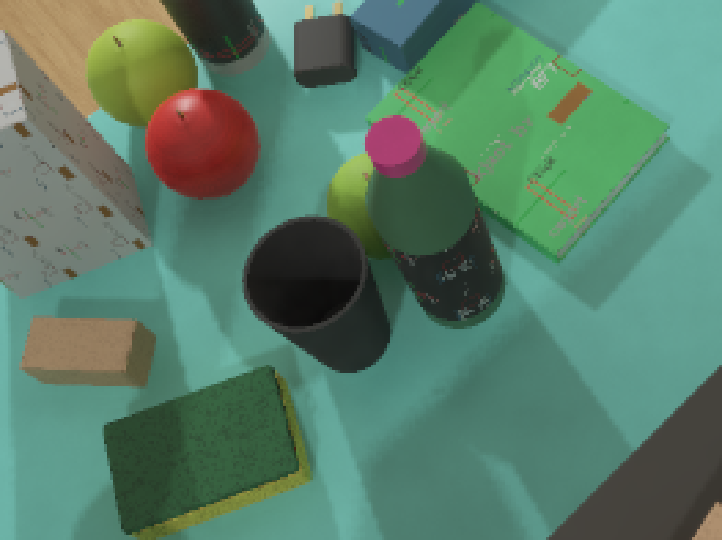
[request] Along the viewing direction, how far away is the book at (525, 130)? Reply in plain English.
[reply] It's roughly 79.8 cm from the lens.
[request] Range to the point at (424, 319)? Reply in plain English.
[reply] 77.8 cm.
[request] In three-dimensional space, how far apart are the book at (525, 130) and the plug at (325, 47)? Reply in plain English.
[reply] approx 16.3 cm
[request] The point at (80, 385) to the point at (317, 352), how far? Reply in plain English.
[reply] Roughly 18.8 cm.
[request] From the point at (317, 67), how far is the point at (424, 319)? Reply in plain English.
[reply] That's roughly 20.6 cm.
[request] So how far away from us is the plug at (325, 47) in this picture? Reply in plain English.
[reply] 86.1 cm from the camera.
